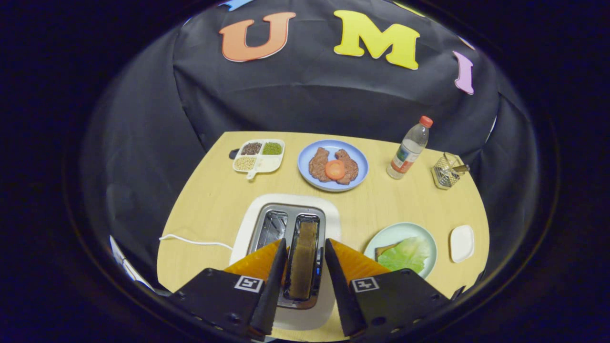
Query: What is the distance between the camera and the pale green plate at 397,234? A rough figure will do.
Result: 0.30 m.
Query: Compare the depth of the wooden table at 214,200 and the white toaster at 291,209; which is closer to the camera?
Result: It looks like the white toaster is nearer.
Query: How far from the wooden table at 214,200 is the white toaster at 291,209? A rough figure will do.
Result: Just about 0.31 m.
Query: which one closer to camera, pixel 429,153 or pixel 416,261?
Result: That's pixel 416,261.
